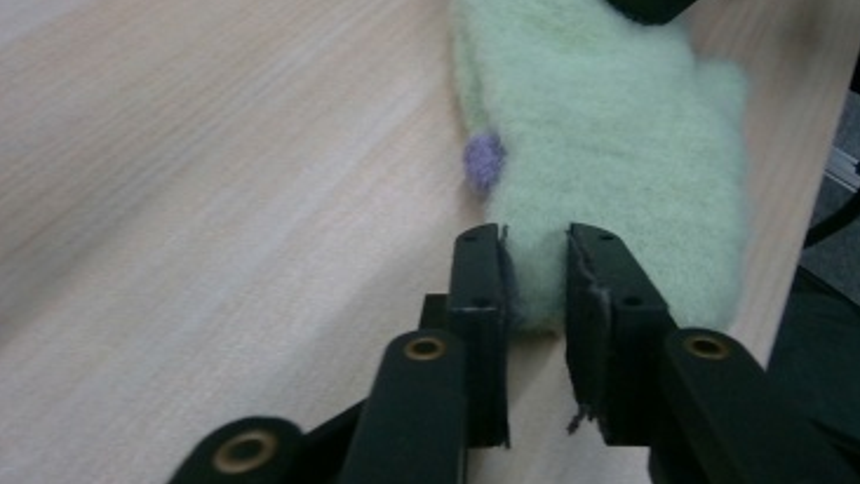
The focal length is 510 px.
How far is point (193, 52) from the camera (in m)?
0.127
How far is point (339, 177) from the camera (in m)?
0.120
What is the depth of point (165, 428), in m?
0.089
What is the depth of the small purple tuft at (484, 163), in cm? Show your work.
Actual size ≈ 1.3 cm
Opposite edges: (484, 132), (484, 193)
Apparent size = 193 − 132 = 61 px
Distance from the camera = focal length × actual size ÷ apparent size = 510 × 1.3 ÷ 61 = 10.9 cm
